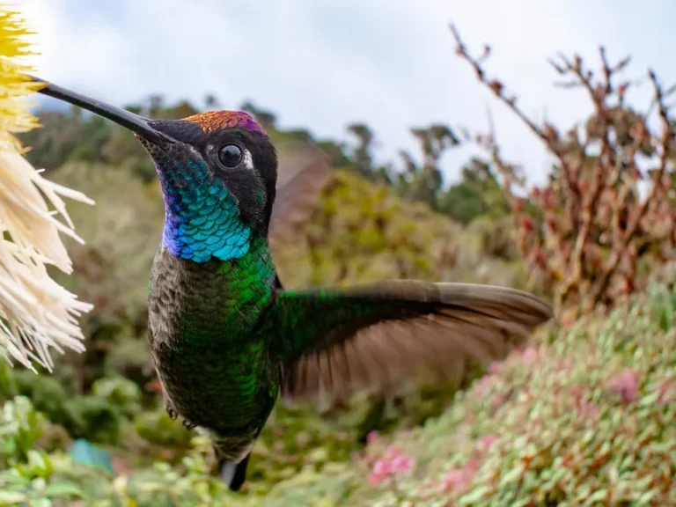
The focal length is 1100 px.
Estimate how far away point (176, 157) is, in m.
0.200
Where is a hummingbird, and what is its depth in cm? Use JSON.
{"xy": [265, 319], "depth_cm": 24.2}
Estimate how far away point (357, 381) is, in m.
0.270
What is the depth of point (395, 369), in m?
0.265
